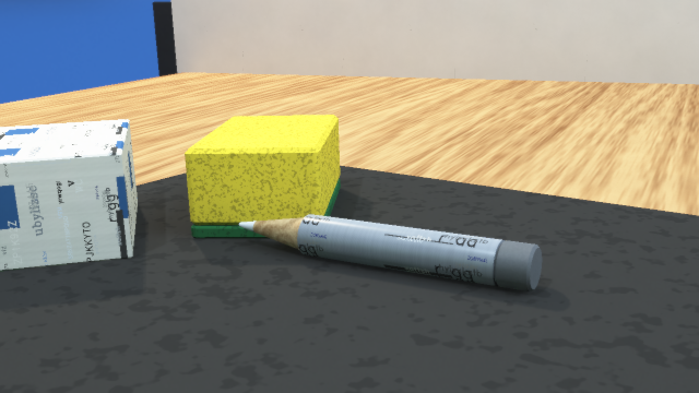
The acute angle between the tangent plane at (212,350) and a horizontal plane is 0 deg.
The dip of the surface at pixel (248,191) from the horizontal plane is 90 deg.
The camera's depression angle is 15 deg.
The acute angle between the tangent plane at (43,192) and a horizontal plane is 90 deg.
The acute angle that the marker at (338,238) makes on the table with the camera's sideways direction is 29 deg.
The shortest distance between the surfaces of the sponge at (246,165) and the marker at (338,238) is 4 mm.
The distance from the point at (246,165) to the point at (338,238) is 59 mm.
